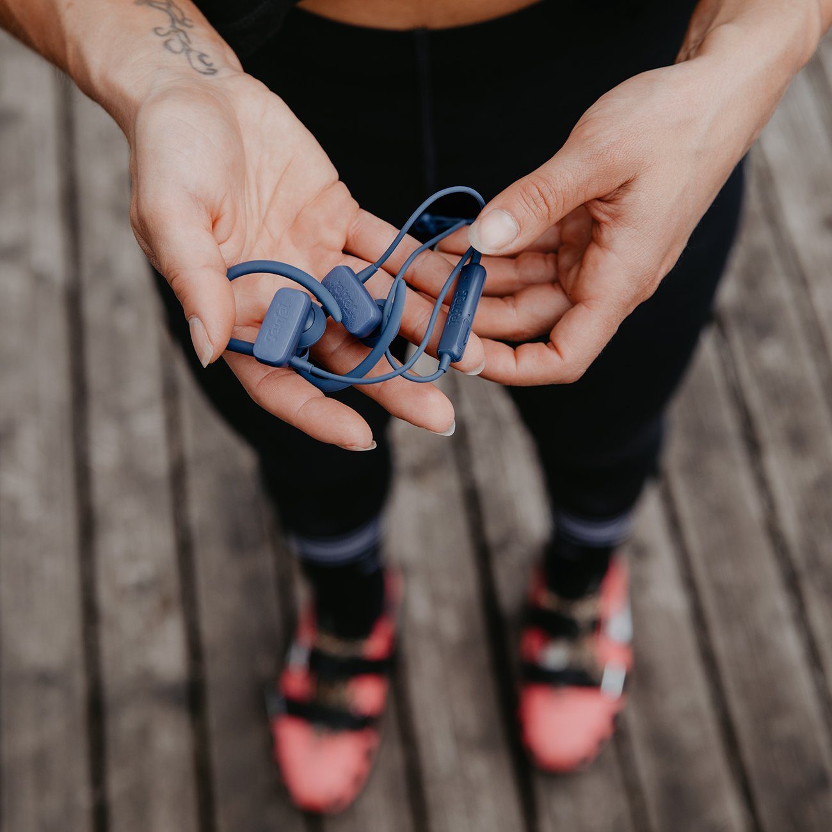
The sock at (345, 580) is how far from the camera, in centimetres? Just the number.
95.7
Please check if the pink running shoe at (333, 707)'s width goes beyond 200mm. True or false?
False
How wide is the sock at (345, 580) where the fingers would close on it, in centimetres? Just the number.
8.0
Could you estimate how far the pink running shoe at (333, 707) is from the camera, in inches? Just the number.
39.8
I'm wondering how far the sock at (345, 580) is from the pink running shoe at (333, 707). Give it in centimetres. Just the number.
12.3
